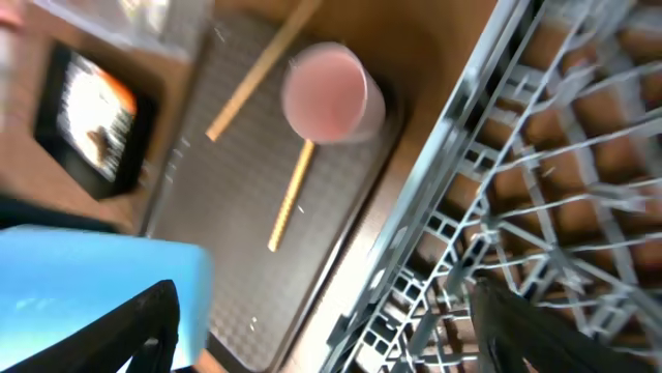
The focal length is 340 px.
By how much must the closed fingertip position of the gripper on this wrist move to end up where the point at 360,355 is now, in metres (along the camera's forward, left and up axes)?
(0.252, -0.034, -0.142)

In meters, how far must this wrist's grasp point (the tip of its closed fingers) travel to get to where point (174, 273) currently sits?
0.090

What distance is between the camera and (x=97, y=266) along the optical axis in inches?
5.65

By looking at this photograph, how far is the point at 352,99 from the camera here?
0.329m

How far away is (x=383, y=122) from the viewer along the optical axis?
13.21 inches

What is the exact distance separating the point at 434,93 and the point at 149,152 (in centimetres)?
42.3

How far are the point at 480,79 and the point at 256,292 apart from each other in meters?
0.341

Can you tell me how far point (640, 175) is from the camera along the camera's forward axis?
0.246 metres

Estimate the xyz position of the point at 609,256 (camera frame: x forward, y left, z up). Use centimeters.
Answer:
(24.8, -21.1, -5.3)

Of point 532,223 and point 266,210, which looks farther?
point 266,210

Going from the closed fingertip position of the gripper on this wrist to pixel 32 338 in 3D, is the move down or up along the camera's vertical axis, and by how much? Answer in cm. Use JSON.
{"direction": "down", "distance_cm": 2.2}

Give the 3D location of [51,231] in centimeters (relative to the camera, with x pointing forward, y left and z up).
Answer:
(15.3, 12.7, -2.1)

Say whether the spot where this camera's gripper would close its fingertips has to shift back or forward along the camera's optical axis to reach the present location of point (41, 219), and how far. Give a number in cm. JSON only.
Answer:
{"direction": "forward", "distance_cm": 6.9}

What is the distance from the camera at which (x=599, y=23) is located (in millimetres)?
241

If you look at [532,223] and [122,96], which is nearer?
[532,223]

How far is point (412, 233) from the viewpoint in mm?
273

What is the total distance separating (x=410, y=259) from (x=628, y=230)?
16.9cm

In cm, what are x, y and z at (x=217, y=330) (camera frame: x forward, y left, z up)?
(44.9, 14.8, -19.5)

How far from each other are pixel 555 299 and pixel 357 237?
0.178 meters

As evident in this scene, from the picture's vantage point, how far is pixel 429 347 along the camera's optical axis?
314 millimetres

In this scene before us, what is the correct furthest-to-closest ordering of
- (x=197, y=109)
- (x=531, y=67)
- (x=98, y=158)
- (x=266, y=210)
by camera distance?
1. (x=98, y=158)
2. (x=197, y=109)
3. (x=266, y=210)
4. (x=531, y=67)

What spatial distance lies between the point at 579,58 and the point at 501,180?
0.109 meters

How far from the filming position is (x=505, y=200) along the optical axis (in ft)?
0.943

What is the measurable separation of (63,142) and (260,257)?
48.7 cm

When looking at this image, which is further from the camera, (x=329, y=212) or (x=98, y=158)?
(x=98, y=158)

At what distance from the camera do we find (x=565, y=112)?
26.0 centimetres

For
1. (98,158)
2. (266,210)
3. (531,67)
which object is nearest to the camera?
(531,67)
